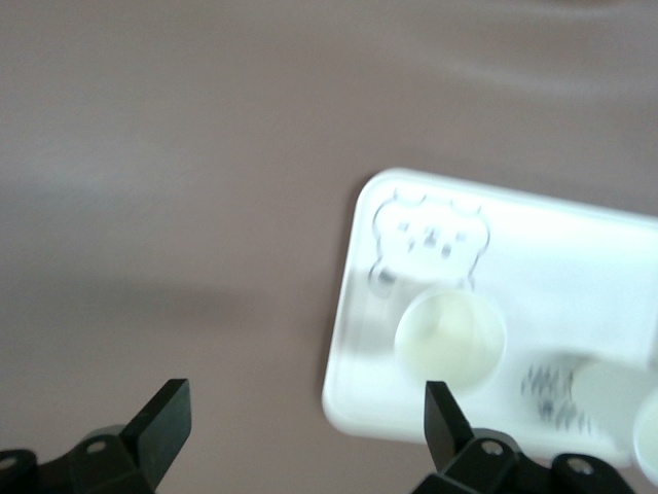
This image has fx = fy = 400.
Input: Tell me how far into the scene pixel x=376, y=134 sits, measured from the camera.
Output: It's about 0.329 metres away.
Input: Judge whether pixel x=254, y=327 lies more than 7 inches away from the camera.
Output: yes
